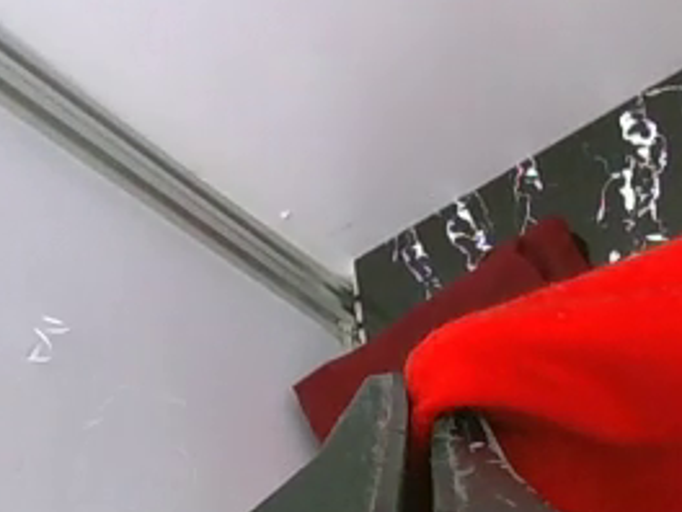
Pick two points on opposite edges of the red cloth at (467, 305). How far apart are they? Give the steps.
Physical span ≈ 24.8 cm
Edges: (303, 410), (575, 237)
Apparent span = √((575 - 303)² + (410 - 237)²) = 322 px
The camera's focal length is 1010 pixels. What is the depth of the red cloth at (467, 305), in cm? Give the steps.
Depth = focal length · physical span / apparent span = 1010 · 24.8 / 322 = 77.8 cm
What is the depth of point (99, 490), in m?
0.572
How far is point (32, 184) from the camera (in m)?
0.645
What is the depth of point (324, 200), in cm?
82.5
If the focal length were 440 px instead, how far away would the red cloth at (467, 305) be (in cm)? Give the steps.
Depth = focal length · physical span / apparent span = 440 · 24.8 / 322 = 33.9 cm
